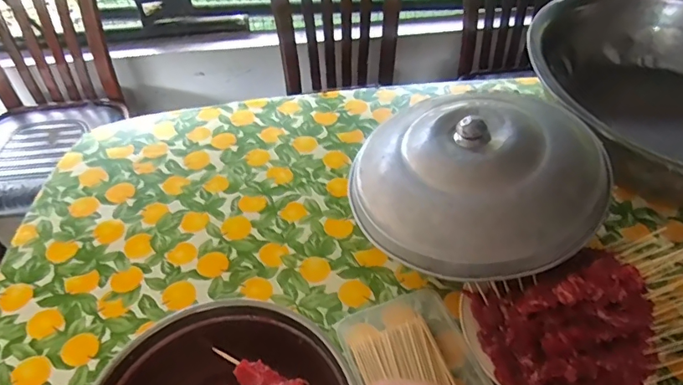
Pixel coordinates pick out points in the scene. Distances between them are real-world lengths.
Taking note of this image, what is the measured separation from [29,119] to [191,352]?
3.989 ft

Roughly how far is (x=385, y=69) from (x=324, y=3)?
284 millimetres

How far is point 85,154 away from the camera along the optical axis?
0.916 m

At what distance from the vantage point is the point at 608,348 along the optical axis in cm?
59.3

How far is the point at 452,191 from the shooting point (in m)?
0.624

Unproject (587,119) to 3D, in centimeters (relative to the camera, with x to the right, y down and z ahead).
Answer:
(38.6, -11.5, 75.8)

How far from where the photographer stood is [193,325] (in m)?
0.549

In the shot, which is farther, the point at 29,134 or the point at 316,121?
the point at 29,134

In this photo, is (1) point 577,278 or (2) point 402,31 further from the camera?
(2) point 402,31

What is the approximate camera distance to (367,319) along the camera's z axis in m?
0.699

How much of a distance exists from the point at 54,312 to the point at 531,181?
692mm

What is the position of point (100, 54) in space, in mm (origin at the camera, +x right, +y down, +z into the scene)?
(-696, -397, 1390)

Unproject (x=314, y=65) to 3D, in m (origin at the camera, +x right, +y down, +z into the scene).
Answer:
(-0.085, -0.397, 1.511)

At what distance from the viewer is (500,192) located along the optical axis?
61.5 cm

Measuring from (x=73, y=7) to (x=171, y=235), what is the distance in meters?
0.926

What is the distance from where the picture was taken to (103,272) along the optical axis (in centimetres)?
74.3

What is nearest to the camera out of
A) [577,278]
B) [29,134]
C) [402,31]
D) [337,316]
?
[577,278]

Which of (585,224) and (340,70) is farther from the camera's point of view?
(340,70)

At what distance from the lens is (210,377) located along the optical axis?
1.971 ft

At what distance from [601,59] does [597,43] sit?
4.0 cm

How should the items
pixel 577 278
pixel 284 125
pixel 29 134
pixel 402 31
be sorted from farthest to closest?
pixel 402 31 → pixel 29 134 → pixel 284 125 → pixel 577 278

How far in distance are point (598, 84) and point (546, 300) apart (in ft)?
2.478

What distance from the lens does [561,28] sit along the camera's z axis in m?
1.079
